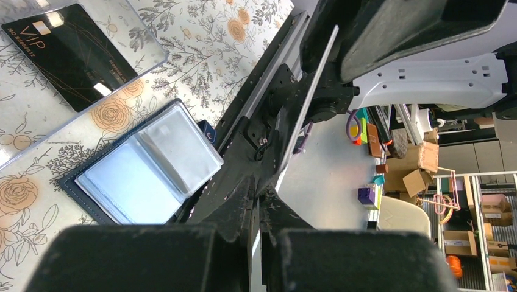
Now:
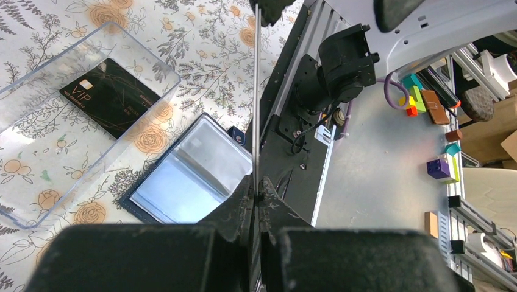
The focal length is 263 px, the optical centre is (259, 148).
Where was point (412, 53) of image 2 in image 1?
[385, 98]
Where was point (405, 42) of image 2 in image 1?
[384, 86]
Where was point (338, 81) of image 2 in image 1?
[316, 102]
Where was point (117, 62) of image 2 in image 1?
[87, 13]
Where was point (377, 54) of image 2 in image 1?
[358, 88]
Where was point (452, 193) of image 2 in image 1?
[370, 218]
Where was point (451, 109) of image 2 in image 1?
[383, 145]
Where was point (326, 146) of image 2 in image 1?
[285, 159]
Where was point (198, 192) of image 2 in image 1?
[156, 185]
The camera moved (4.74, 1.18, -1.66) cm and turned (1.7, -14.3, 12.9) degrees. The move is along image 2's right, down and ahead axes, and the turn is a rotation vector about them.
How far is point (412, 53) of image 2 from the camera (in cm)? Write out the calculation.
Match in image 1: (385, 98)
Lens distortion: small
Corrected for the turn = (385, 98) rotated by (-1.7, 14.3, -12.9) degrees = (460, 59)
Shift in x = 460 - 412 = 48 px
Pixels from centre = 460 - 259 = 201 px
Depth = (focal length * move right - pixels from centre * move ahead) / shift = (263 * 4.74 - 201 * (-1.66)) / 48 = (1246.62 - (-333.66)) / 48 = 1580.28 / 48 = 32.9 cm
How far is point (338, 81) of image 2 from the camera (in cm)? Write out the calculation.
Match in image 1: (316, 102)
Lens distortion: small
Corrected for the turn = (316, 102) rotated by (-1.7, 14.3, -12.9) degrees = (377, 86)
Shift in x = 377 - 338 = 39 px
Pixels from centre = 377 - 259 = 118 px
Depth = (focal length * move right - pixels from centre * move ahead) / shift = (263 * 4.74 - 118 * (-1.66)) / 39 = (1246.62 - (-195.88)) / 39 = 1442.5 / 39 = 37.0 cm
